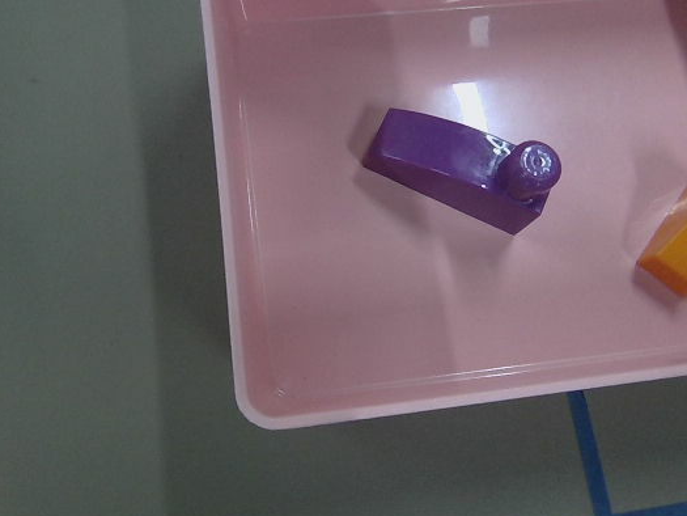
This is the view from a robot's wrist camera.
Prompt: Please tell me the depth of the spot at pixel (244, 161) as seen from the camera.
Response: around 34.1 centimetres

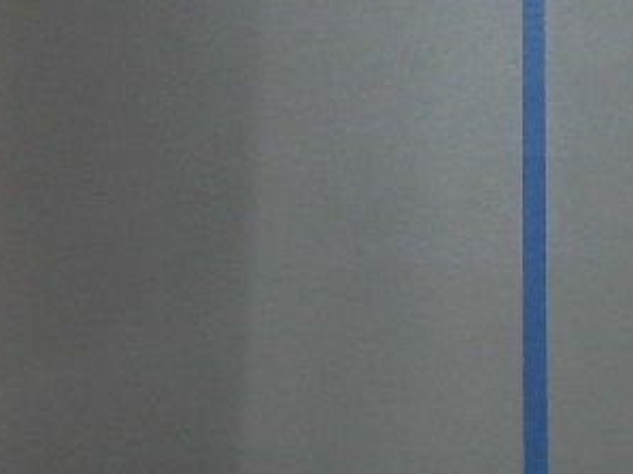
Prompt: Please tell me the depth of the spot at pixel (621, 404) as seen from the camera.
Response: around 39.7 centimetres

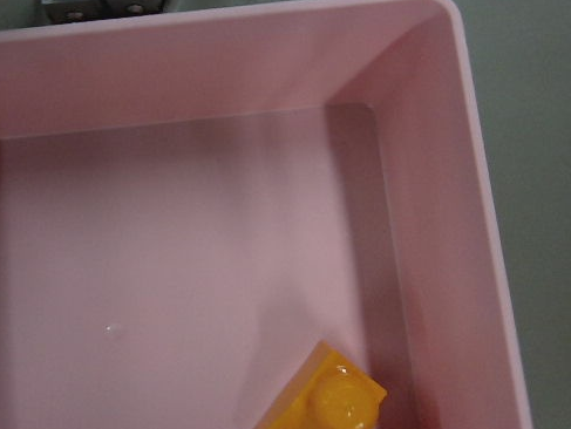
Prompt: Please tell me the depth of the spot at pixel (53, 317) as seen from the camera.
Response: around 27.9 centimetres

